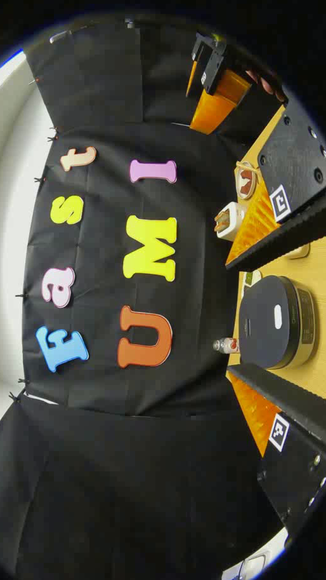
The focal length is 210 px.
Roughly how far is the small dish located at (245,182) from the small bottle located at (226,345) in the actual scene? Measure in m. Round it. 0.73 m
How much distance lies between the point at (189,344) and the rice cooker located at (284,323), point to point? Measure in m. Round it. 0.71 m
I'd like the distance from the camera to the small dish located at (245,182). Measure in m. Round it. 0.77 m
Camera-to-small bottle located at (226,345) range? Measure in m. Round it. 0.72 m
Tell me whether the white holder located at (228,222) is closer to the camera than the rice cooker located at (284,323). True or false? false
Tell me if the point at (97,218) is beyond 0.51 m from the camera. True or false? true
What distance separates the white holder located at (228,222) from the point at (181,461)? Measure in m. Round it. 1.03 m
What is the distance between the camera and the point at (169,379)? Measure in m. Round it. 0.96 m
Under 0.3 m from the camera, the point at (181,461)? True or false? false
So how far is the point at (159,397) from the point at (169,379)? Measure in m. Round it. 0.12 m
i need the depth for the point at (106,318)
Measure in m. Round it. 0.97 m
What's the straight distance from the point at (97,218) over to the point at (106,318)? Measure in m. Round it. 0.53 m
